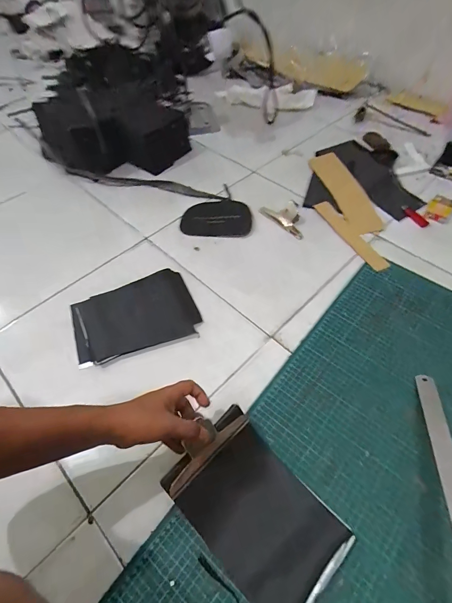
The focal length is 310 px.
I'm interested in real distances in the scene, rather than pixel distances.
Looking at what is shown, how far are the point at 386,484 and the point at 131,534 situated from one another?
0.372 meters

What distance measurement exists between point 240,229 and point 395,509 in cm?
61.5

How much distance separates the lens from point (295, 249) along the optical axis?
73.4 cm

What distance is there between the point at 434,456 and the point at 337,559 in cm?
20.9

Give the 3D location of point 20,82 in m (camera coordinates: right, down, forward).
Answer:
(-0.829, -0.885, 1.270)

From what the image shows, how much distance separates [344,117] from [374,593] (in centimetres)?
128.6

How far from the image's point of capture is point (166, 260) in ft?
2.329

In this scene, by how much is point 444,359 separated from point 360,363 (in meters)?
0.154

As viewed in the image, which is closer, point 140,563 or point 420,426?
point 140,563

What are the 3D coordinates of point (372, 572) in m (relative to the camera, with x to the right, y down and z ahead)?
(0.188, 0.348, 0.405)

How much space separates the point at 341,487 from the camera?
46.1 centimetres

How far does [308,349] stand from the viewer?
0.596 m

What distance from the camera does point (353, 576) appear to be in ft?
1.324

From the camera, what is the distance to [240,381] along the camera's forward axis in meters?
0.558

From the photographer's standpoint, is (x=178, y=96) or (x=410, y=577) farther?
(x=178, y=96)

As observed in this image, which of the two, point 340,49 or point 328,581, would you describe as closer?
point 328,581

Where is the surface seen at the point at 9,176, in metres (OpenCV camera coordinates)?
(-0.784, -0.451, 1.140)

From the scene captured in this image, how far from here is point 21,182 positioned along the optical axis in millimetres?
1143

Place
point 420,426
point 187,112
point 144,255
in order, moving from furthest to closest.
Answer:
point 187,112 > point 144,255 > point 420,426

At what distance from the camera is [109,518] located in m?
0.446

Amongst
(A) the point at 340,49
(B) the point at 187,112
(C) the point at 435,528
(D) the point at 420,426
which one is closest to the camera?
(C) the point at 435,528

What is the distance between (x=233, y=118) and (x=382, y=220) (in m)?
0.693

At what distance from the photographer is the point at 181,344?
611 mm
